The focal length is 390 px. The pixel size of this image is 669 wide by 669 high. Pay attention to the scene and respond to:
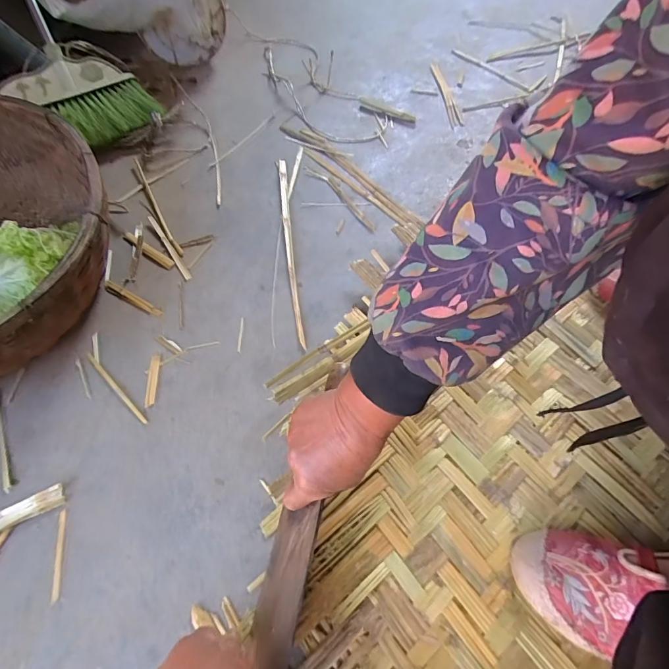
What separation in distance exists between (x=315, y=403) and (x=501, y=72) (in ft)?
3.058

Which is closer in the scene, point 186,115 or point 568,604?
point 568,604

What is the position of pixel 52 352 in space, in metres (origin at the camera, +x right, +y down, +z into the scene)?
(-0.392, 0.025, 0.543)

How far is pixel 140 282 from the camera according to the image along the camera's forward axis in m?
0.601

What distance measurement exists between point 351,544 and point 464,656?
136mm

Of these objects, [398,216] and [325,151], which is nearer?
[398,216]

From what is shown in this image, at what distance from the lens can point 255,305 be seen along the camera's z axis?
23.03 inches

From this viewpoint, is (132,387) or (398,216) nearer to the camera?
(132,387)

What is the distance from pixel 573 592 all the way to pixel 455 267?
32.9 cm

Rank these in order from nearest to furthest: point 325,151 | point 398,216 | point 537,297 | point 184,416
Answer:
point 537,297
point 184,416
point 398,216
point 325,151

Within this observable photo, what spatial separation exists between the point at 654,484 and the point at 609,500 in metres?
0.056

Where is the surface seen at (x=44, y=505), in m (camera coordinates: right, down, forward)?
(-0.321, 0.189, 0.433)

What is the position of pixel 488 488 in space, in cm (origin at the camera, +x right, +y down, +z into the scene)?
(17.1, 17.2, 43.5)

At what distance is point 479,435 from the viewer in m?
0.463

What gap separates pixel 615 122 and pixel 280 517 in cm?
42.7

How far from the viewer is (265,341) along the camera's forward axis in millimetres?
552

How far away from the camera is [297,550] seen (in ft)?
1.110

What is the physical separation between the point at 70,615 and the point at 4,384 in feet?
0.990

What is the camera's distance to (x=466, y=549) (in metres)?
0.405

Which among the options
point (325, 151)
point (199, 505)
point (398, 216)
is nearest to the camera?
point (199, 505)

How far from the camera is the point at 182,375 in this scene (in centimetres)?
52.6

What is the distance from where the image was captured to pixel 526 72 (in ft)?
2.854

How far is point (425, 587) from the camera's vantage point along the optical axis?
386 millimetres
